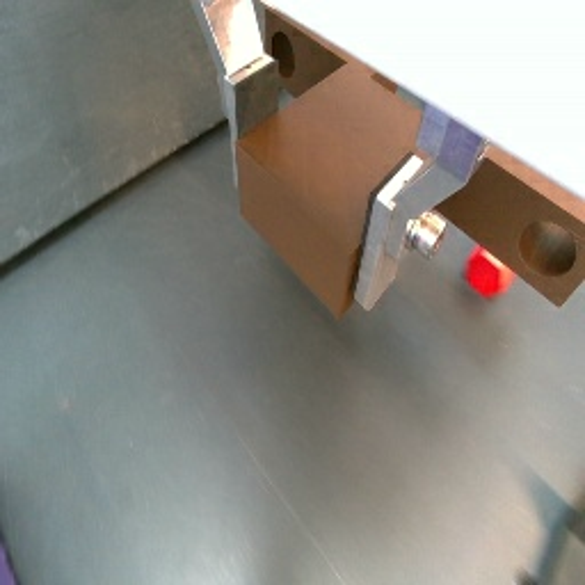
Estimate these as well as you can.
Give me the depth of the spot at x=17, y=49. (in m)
around 0.200 m
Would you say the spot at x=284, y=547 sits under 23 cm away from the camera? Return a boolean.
true
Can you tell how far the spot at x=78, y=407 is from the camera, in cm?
around 17.6 cm
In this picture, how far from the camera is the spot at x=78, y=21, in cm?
around 21.4 cm
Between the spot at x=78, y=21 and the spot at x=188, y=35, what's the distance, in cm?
around 6.8 cm
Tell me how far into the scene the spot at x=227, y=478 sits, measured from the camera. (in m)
around 0.164 m
